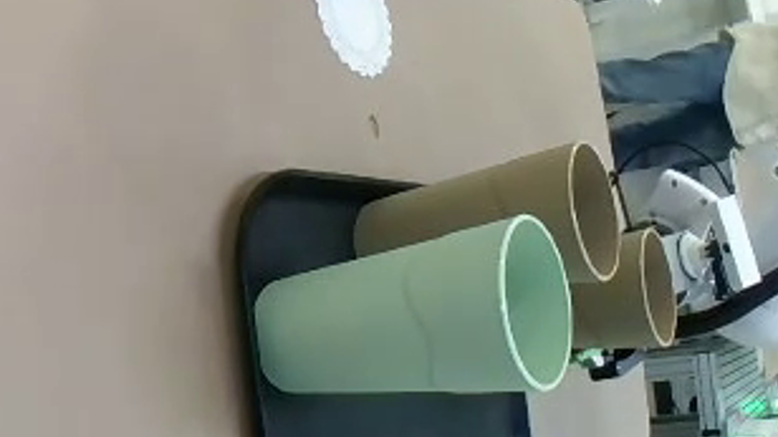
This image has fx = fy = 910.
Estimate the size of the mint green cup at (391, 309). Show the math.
Actual span ≈ 17.1 cm
Opposite edges: (255, 316), (570, 301)
Span in the image = sqrt((570 - 255)^2 + (316 - 301)^2) = 315 px
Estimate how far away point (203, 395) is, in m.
0.463
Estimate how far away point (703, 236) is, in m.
0.730
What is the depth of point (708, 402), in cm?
249.4
